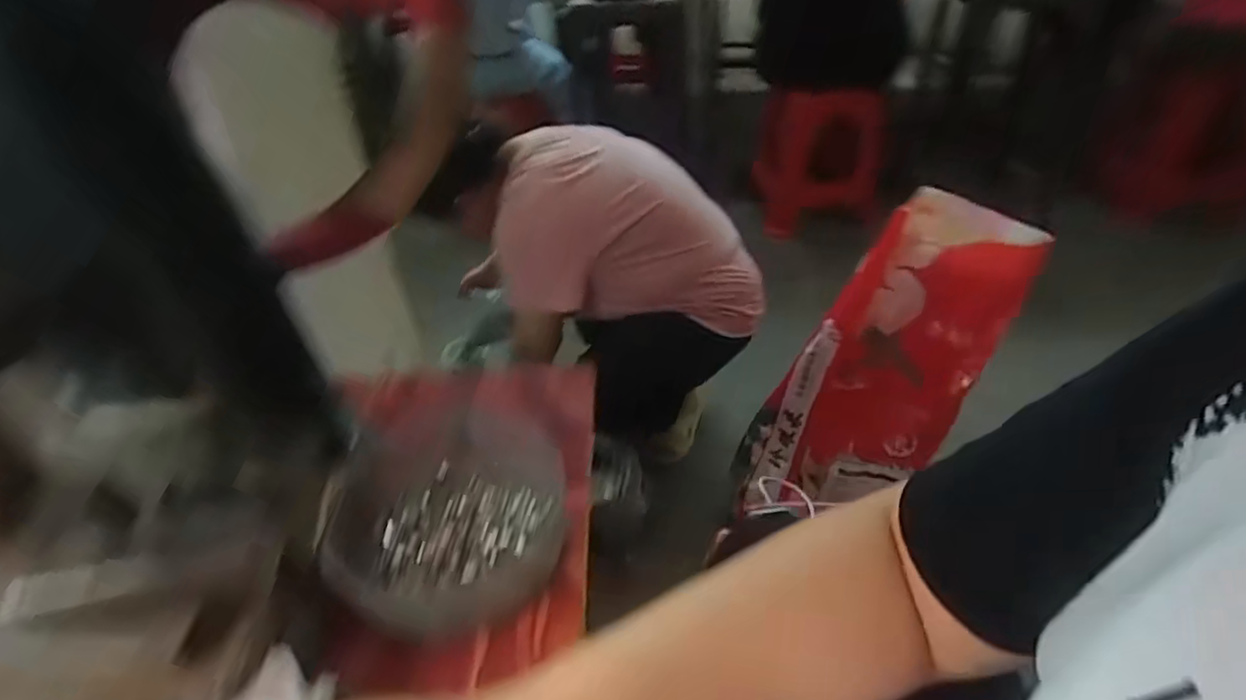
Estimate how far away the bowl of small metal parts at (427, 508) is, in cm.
40.5
